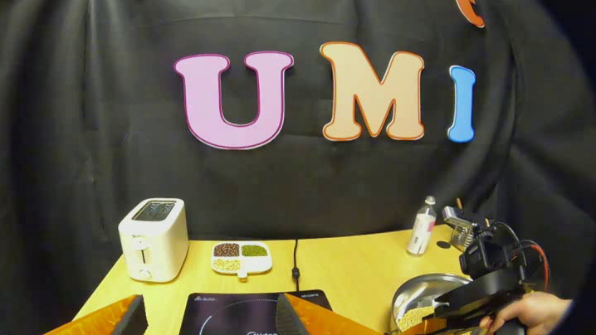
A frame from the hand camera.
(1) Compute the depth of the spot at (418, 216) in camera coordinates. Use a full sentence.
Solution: Measured from the camera, the spot at (418, 216) is 0.69 m away.
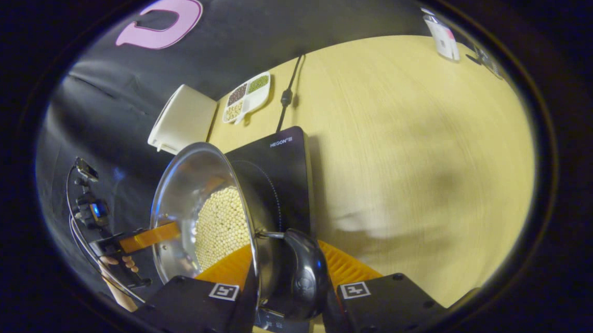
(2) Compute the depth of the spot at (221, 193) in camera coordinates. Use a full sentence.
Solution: Measured from the camera, the spot at (221, 193) is 0.23 m away.
